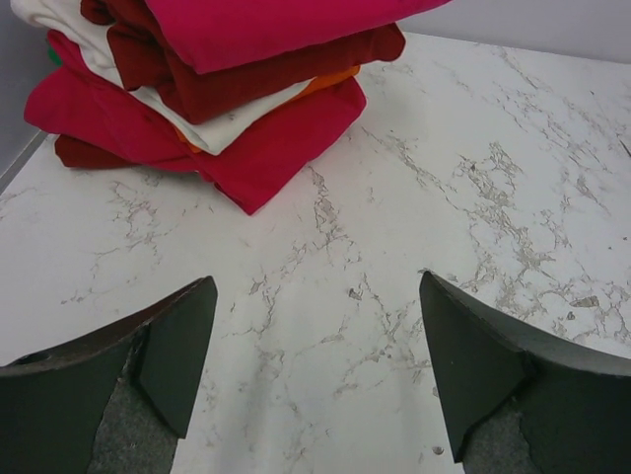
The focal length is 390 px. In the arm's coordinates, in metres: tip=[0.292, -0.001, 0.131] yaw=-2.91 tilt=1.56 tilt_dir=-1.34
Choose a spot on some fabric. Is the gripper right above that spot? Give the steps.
Fabric: pixel (215, 35)
Where the gripper would land: (301, 389)
Error right in the picture ≈ -0.059 m
Error up in the picture ≈ 0.138 m
Picture right, in the arm's axes = (cos(yaw), sin(yaw)) = (cos(-2.91), sin(-2.91)) = (-0.973, -0.230)
Picture up, in the arm's axes = (-sin(yaw), cos(yaw)) = (0.230, -0.973)
Move = error right × picture right + error up × picture up = -0.059 × (-0.973, -0.230) + 0.138 × (0.230, -0.973) = (0.089, -0.121) m
New position = tip + move = (0.292, -0.001) + (0.089, -0.121) = (0.381, -0.122) m
Distance to move = √(0.089² + (-0.121)²) = 0.150 m
Lined up (within 0.02 m)? 0.150 ≥ 0.02, so no
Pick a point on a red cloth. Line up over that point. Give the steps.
Red cloth: pixel (145, 59)
Where the gripper would land: (301, 389)
Error right in the picture ≈ -0.116 m
Error up in the picture ≈ 0.172 m
Picture right, in the arm's axes = (cos(yaw), sin(yaw)) = (cos(-2.91), sin(-2.91)) = (-0.973, -0.230)
Picture up, in the arm's axes = (-sin(yaw), cos(yaw)) = (0.230, -0.973)
Move = error right × picture right + error up × picture up = -0.116 × (-0.973, -0.230) + 0.172 × (0.230, -0.973) = (0.152, -0.141) m
New position = tip + move = (0.292, -0.001) + (0.152, -0.141) = (0.444, -0.142) m
Distance to move = √(0.152² + (-0.141)²) = 0.207 m
Already lined up (within 0.02 m)? 0.207 ≥ 0.02, so no
